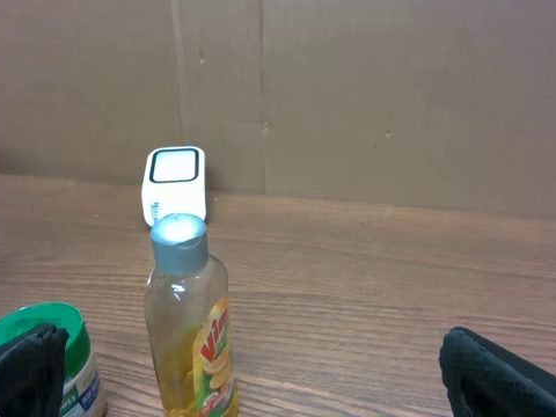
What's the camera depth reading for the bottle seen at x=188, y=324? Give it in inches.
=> 8.4 inches
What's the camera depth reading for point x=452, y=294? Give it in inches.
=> 16.2 inches
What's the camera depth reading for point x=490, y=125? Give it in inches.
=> 20.9 inches
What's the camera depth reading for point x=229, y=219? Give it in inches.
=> 22.7 inches
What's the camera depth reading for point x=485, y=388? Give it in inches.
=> 3.1 inches
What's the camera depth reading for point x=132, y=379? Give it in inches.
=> 12.1 inches
